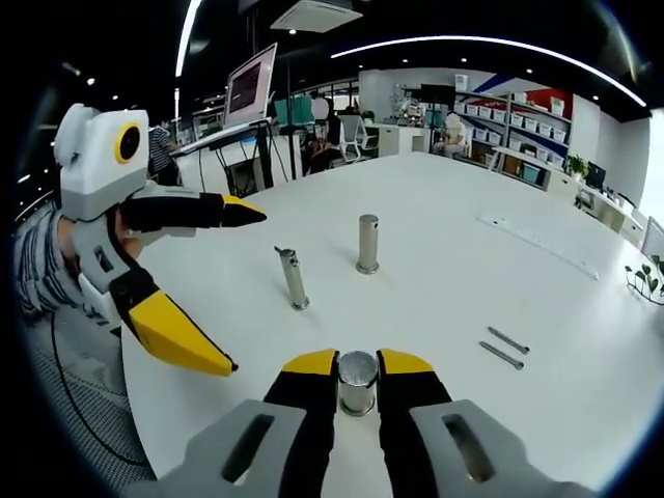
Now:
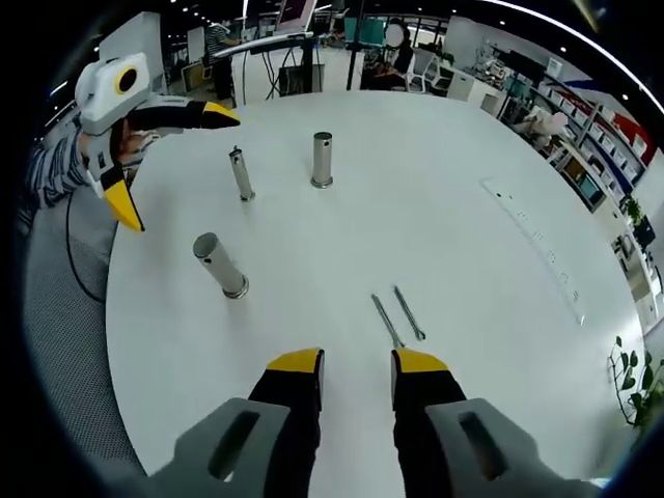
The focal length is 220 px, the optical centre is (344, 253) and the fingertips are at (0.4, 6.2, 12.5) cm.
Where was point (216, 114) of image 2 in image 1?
[239, 208]
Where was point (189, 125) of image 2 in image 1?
[204, 223]
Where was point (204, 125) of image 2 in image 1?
[225, 222]
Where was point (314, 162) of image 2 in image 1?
[361, 247]
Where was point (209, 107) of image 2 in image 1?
[227, 199]
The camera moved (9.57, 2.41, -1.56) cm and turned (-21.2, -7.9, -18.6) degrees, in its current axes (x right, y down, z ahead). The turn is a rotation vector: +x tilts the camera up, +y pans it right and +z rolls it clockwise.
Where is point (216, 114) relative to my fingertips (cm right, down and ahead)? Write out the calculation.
Match in image 1: (239, 208)
Lens distortion: too large to triangulate
Depth by eye ≈ 17.1 cm
Right of the camera ≈ -13.9 cm
Down from the camera ≈ -15.0 cm
From the fingertips = (right, down, depth) - fingertips = (-13.9, -15.0, 17.1) - (0.4, 6.2, 12.5) = (-14.3, -21.2, 4.6) cm
Between the fingers? no
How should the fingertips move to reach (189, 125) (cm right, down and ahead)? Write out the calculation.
Match in image 1: (204, 223)
Lens distortion: too large to triangulate
Depth by eye ≈ 16.1 cm
Right of the camera ≈ -16.8 cm
Down from the camera ≈ -13.9 cm
From the fingertips = (right, down, depth) - fingertips = (-16.8, -13.9, 16.1) - (0.4, 6.2, 12.5) = (-17.2, -20.1, 3.6) cm
Between the fingers? no
